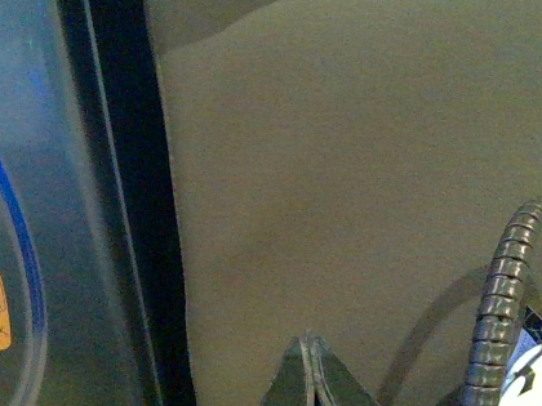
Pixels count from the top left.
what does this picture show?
A close view of a flat beige-grey surface beside a dark vertical strip, with a ribbed flexible tube at the lower right.
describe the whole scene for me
A plain beige-grey surface fills most of the view, with a dark vertical strip and a blue-grey area to its left. A ribbed, dark flexible tube curves up at the lower right, next to something blue and white that's partly cut off. A grey pointed piece pokes in at the bottom edge, and there are blue and orange bits at the far left.
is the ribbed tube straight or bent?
bent, curving at the top
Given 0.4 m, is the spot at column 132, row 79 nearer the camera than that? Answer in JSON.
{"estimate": true}
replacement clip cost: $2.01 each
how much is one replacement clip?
$2.01
